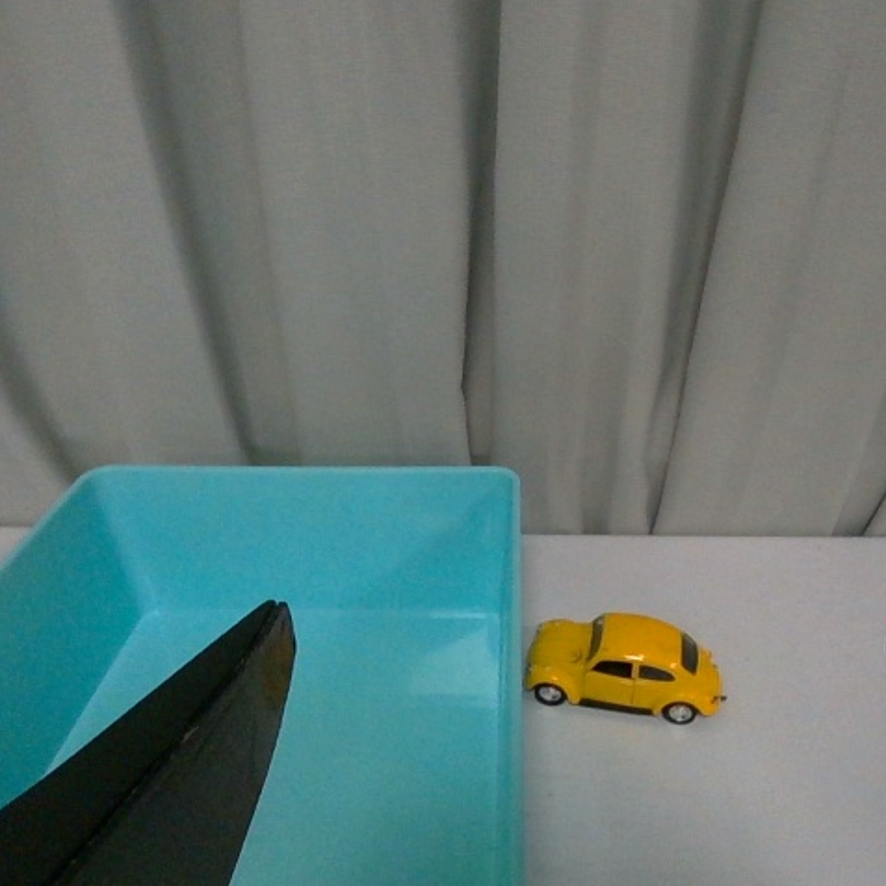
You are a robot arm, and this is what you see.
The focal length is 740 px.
<question>With x growing to the right, is centre_x minus the toy's x less than zero?
Options: no | yes</question>
<answer>yes</answer>
<question>Is the horizontal gap from the toy to the right edge bigger than half the image width?
Options: yes | no</question>
<answer>no</answer>
